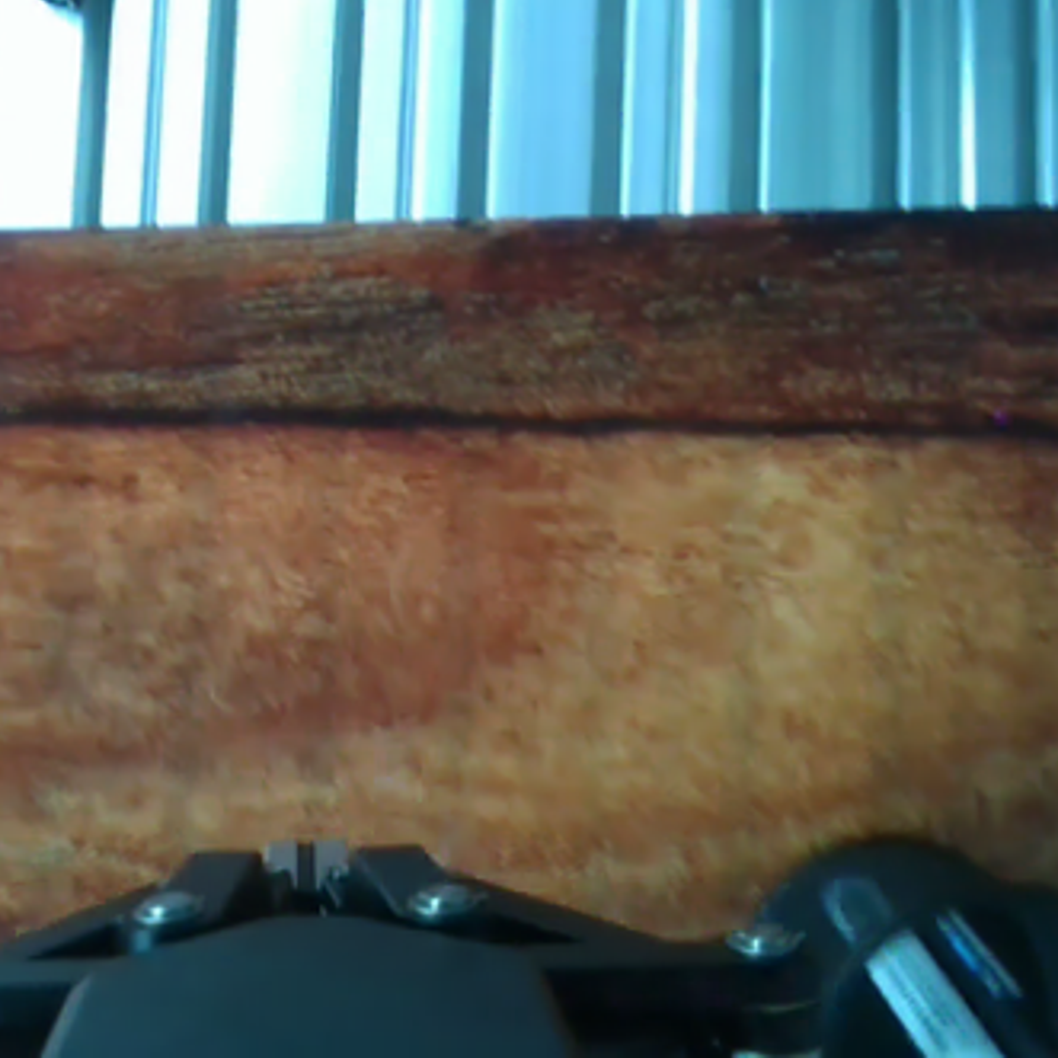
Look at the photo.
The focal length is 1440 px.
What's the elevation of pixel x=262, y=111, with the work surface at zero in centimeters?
Approx. 0.0 cm
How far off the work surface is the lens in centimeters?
Approx. 42.2 cm
